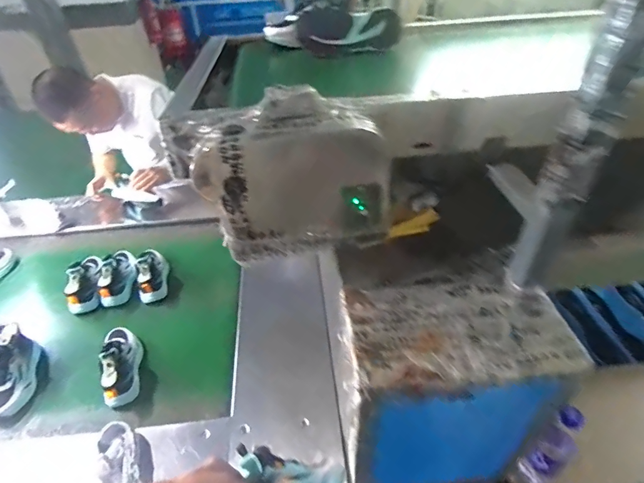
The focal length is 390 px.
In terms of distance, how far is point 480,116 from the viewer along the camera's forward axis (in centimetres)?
62.6

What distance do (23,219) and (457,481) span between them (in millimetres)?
1652

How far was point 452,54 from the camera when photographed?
1063mm

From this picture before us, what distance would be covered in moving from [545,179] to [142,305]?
1.096 meters

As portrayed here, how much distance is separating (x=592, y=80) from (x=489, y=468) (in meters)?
0.700

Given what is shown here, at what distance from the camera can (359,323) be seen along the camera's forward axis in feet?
1.842

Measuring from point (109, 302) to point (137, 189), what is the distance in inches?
18.76

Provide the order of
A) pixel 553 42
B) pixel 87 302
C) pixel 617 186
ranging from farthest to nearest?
1. pixel 87 302
2. pixel 553 42
3. pixel 617 186

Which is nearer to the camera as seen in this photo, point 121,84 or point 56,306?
point 56,306

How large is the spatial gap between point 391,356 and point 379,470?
1.547 ft

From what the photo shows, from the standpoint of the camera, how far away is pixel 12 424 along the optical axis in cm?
90.8

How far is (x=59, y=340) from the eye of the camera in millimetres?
1120

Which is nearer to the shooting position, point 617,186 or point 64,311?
point 617,186

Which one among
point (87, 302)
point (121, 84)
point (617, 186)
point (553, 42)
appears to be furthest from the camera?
point (121, 84)

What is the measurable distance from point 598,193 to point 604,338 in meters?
0.428

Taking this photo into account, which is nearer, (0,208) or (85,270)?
(85,270)

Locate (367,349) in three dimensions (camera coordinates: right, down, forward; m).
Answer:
(0.061, 0.143, 0.521)

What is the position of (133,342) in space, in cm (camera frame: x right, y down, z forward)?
(-49.8, 26.7, 103.9)

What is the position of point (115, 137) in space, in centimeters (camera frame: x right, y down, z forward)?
(-78.6, -39.5, 149.9)

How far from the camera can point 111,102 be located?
1380mm

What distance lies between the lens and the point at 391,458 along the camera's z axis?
0.852 metres

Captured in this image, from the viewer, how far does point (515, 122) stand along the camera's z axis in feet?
2.086

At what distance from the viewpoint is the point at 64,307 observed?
3.798 feet
